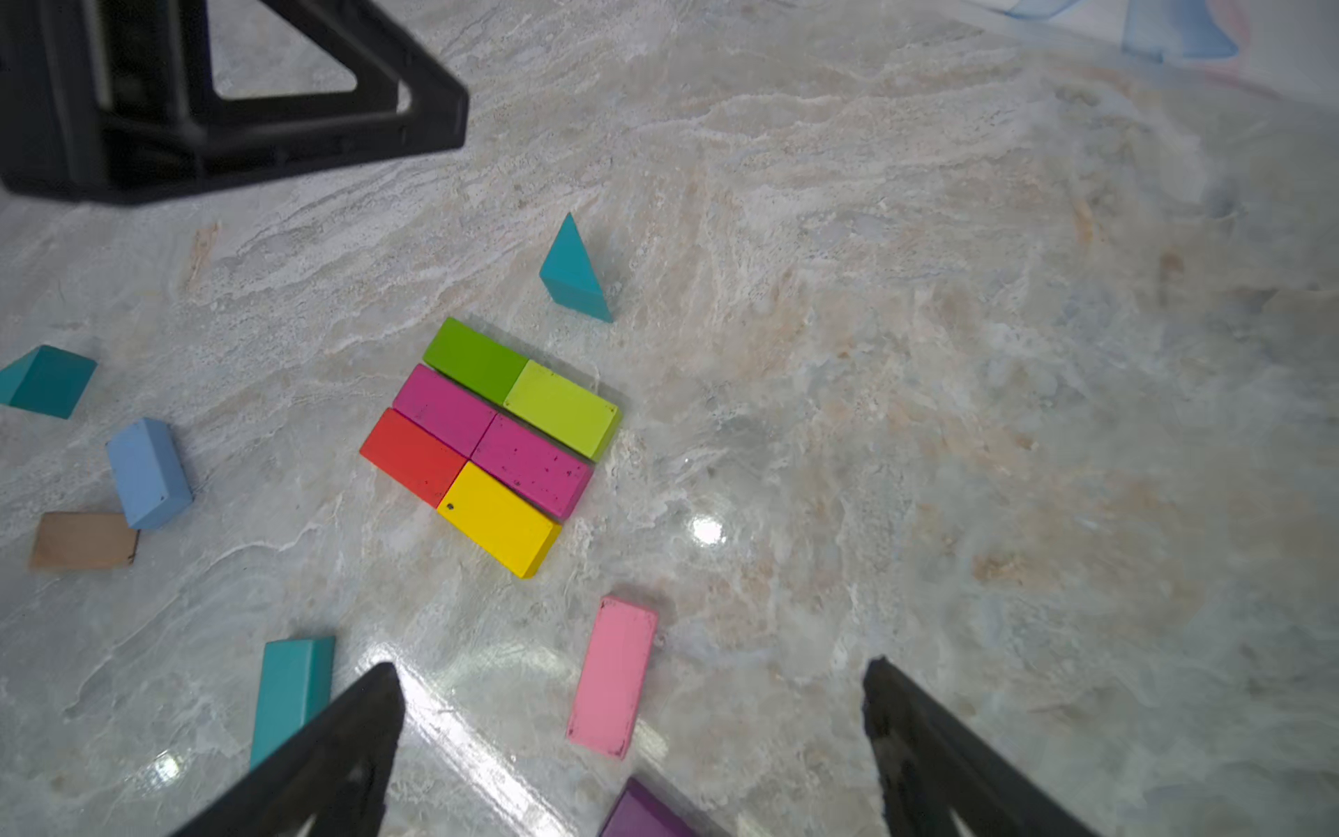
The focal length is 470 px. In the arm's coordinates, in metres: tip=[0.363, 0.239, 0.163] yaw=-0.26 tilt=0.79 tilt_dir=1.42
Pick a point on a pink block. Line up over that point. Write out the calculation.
Pink block: at (612, 678)
Going straight down, the gripper lands at: (675, 627)
Offset right in the image ≈ -0.029 m
Offset up in the image ≈ -0.020 m
Image right, in the arm's axes = (cos(yaw), sin(yaw)) = (cos(-0.26), sin(-0.26)) = (0.966, -0.257)
Image up, in the arm's axes = (-sin(yaw), cos(yaw)) = (0.257, 0.966)
Move = offset right · image right + offset up · image up = -0.029 · (0.966, -0.257) + (-0.020) · (0.257, 0.966) = (-0.033, -0.012) m
Goal = tip + move = (0.363, 0.239) + (-0.033, -0.012) = (0.330, 0.227) m
Distance to move = √((-0.033)² + (-0.012)²) = 0.035 m
Lined up before moving (within 0.02 m)? 0.035 ≥ 0.02, so no
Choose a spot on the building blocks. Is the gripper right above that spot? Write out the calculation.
Building blocks: at (491, 443)
Going straight down, the gripper lands at: (675, 627)
Offset right in the image ≈ -0.100 m
Offset up in the image ≈ 0.088 m
Image right, in the arm's axes = (cos(yaw), sin(yaw)) = (cos(-0.26), sin(-0.26)) = (0.966, -0.257)
Image up, in the arm's axes = (-sin(yaw), cos(yaw)) = (0.257, 0.966)
Move = offset right · image right + offset up · image up = -0.100 · (0.966, -0.257) + 0.088 · (0.257, 0.966) = (-0.074, 0.111) m
Goal = tip + move = (0.363, 0.239) + (-0.074, 0.111) = (0.289, 0.350) m
Distance to move = √((-0.074)² + 0.111²) = 0.133 m
Lined up (within 0.02 m)? 0.133 ≥ 0.02, so no
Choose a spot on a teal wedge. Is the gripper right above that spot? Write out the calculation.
Teal wedge: at (573, 279)
Going straight down, the gripper lands at: (675, 627)
Offset right in the image ≈ -0.053 m
Offset up in the image ≈ 0.172 m
Image right, in the arm's axes = (cos(yaw), sin(yaw)) = (cos(-0.26), sin(-0.26)) = (0.966, -0.257)
Image up, in the arm's axes = (-sin(yaw), cos(yaw)) = (0.257, 0.966)
Move = offset right · image right + offset up · image up = -0.053 · (0.966, -0.257) + 0.172 · (0.257, 0.966) = (-0.007, 0.180) m
Goal = tip + move = (0.363, 0.239) + (-0.007, 0.180) = (0.356, 0.419) m
Distance to move = √((-0.007)² + 0.180²) = 0.180 m
Lined up (within 0.02 m)? 0.180 ≥ 0.02, so no
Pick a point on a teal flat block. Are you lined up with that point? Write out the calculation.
Teal flat block: at (291, 696)
Going straight down, the gripper lands at: (675, 627)
Offset right in the image ≈ -0.193 m
Offset up in the image ≈ -0.033 m
Image right, in the arm's axes = (cos(yaw), sin(yaw)) = (cos(-0.26), sin(-0.26)) = (0.966, -0.257)
Image up, in the arm's axes = (-sin(yaw), cos(yaw)) = (0.257, 0.966)
Move = offset right · image right + offset up · image up = -0.193 · (0.966, -0.257) + (-0.033) · (0.257, 0.966) = (-0.195, 0.018) m
Goal = tip + move = (0.363, 0.239) + (-0.195, 0.018) = (0.168, 0.257) m
Distance to move = √((-0.195)² + 0.018²) = 0.196 m
Lined up (within 0.02 m)? 0.196 ≥ 0.02, so no
